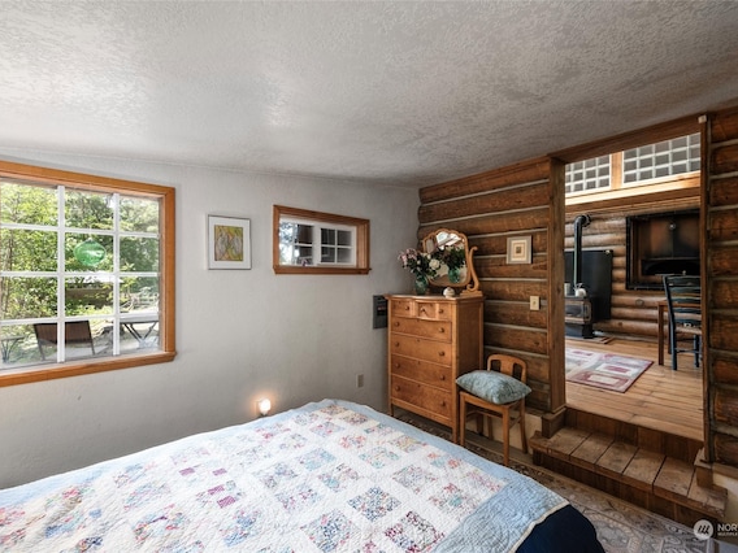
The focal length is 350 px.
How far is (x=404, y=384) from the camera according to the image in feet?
11.1

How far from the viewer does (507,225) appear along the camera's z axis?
124 inches

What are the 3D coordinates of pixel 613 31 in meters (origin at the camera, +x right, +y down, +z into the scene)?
(0.92, -0.92, 1.30)

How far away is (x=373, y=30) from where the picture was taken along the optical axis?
49.5 inches

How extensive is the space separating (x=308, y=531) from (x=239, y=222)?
2.29 metres

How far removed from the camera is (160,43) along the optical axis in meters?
1.29

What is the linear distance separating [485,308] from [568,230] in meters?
4.00

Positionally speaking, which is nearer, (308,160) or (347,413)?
(347,413)

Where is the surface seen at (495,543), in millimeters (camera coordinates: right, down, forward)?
(422, 889, 1155)

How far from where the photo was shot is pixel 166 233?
2.61m

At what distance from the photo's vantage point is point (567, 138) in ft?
7.91

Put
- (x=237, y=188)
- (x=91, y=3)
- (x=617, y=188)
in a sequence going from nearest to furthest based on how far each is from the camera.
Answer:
(x=91, y=3)
(x=237, y=188)
(x=617, y=188)

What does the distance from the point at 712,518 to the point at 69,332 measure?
161 inches

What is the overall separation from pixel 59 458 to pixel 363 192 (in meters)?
3.10

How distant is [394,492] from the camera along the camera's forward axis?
1.42m

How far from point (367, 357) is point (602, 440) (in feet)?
6.92

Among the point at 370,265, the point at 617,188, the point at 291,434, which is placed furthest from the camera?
the point at 617,188

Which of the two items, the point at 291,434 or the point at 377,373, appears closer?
the point at 291,434

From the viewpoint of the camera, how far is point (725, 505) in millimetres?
1912

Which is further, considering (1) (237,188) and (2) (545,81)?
(1) (237,188)

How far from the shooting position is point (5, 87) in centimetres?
153

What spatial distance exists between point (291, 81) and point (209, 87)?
1.26 feet

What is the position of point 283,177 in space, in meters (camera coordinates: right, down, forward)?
(-0.76, -0.88, 3.12)
